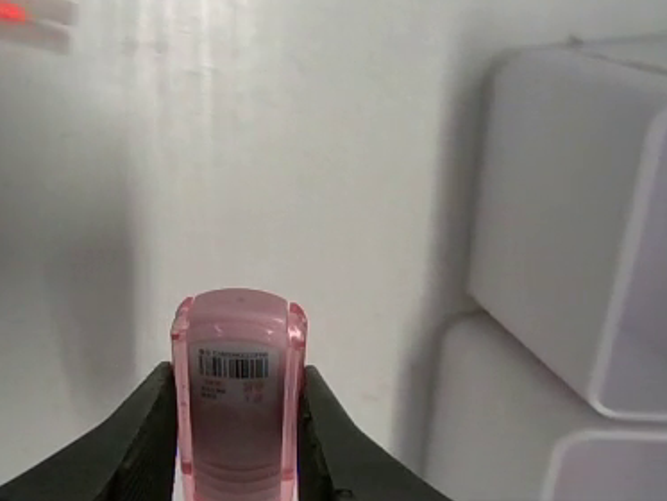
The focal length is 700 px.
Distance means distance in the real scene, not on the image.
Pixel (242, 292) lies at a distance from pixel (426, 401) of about 6.4 inches.
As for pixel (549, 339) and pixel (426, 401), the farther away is pixel (426, 401).
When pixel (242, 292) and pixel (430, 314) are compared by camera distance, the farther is pixel (430, 314).
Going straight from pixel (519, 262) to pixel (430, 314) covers 1.6 inches.
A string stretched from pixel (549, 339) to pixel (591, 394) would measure 0.9 inches.
